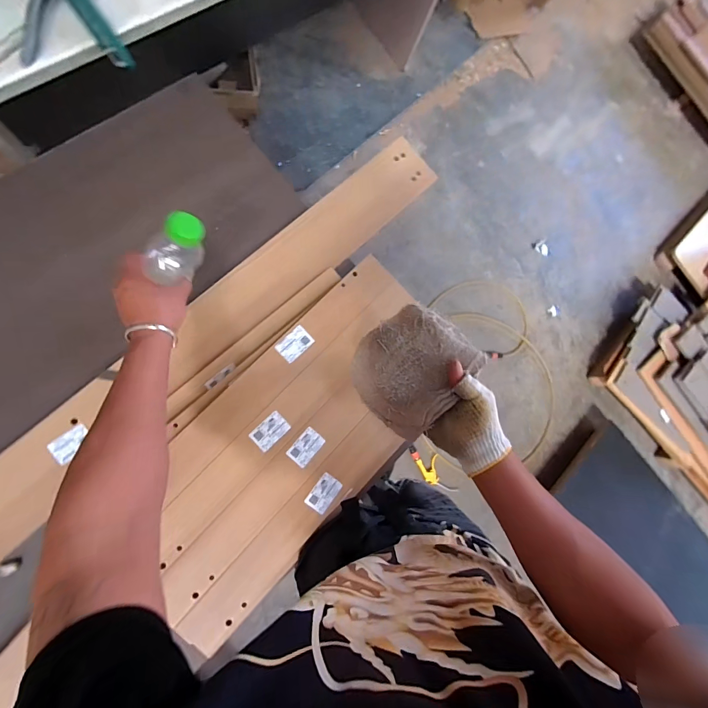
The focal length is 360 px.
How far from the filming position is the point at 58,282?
0.754 metres

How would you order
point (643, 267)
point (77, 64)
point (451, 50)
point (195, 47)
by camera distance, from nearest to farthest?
point (77, 64), point (195, 47), point (451, 50), point (643, 267)

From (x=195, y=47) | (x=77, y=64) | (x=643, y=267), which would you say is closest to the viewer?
(x=77, y=64)

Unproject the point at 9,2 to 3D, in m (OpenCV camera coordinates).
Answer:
(-0.476, -0.484, 0.491)

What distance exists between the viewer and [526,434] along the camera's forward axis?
4.824ft

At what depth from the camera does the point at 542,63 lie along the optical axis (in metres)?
1.619

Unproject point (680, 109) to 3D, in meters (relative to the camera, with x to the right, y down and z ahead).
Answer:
(1.581, -1.188, 1.725)

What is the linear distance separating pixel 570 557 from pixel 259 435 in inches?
17.50

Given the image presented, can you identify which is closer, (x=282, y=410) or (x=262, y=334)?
(x=282, y=410)

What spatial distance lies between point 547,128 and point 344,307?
1.635 metres

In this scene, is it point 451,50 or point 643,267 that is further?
point 643,267

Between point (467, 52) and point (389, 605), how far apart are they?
6.472ft

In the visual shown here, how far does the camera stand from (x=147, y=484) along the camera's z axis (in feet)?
1.179

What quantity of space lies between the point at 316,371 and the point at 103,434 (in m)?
0.327

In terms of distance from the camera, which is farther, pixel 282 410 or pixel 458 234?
pixel 458 234

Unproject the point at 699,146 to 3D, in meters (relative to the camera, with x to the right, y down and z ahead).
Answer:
(1.711, -1.028, 1.760)

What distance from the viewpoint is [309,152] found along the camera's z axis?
1367 mm

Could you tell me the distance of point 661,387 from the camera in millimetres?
1408

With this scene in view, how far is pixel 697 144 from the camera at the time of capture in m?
1.754

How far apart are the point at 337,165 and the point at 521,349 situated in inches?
41.42

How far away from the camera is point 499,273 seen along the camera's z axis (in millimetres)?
1524

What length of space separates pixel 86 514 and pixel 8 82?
1.894 feet

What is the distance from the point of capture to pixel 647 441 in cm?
152.9
